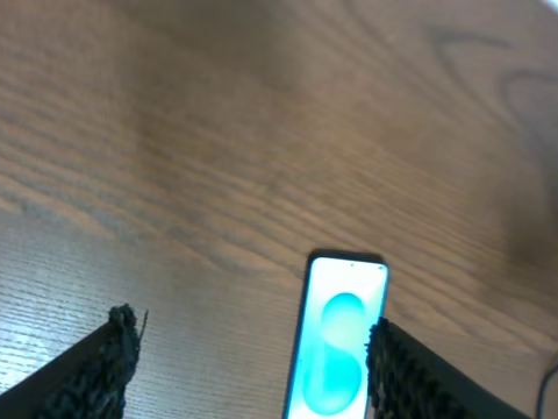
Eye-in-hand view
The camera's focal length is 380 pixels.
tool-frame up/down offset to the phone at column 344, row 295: Down by 123 millimetres.
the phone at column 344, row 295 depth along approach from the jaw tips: 173 millimetres.
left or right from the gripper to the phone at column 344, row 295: Right.
